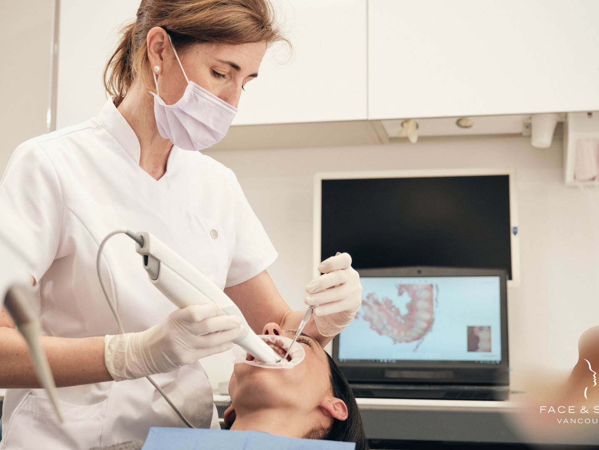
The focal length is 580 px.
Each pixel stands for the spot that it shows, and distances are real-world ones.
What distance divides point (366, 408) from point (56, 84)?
1713 millimetres

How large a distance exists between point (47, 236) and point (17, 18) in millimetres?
2089

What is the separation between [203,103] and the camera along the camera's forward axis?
122 centimetres

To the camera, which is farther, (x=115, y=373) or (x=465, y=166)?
(x=465, y=166)

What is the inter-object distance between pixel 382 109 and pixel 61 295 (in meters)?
1.34

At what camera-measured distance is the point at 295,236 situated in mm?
2486

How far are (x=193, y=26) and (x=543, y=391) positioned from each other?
1.71 metres

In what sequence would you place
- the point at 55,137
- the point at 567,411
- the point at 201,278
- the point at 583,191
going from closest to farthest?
1. the point at 201,278
2. the point at 55,137
3. the point at 567,411
4. the point at 583,191

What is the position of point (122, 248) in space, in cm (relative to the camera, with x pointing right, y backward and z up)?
(-35, -114, -5)

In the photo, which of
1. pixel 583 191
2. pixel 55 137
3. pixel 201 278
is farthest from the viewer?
pixel 583 191

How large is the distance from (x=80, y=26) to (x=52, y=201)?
4.81 ft

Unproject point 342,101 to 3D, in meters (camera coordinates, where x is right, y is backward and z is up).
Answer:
(0.15, -2.10, 0.44)

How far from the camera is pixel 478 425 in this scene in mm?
1747

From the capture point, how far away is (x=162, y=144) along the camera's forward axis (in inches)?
51.0

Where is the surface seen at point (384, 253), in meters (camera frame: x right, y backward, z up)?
(0.33, -2.31, -0.11)

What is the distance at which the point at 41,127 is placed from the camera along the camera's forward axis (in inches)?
103

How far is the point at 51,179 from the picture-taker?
42.8 inches

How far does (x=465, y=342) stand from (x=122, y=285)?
1357 millimetres

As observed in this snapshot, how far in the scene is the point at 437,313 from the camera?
2.11 metres

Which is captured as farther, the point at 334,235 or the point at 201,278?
the point at 334,235

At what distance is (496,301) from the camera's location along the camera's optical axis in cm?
208

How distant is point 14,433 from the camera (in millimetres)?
1037

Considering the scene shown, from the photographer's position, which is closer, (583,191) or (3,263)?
(3,263)
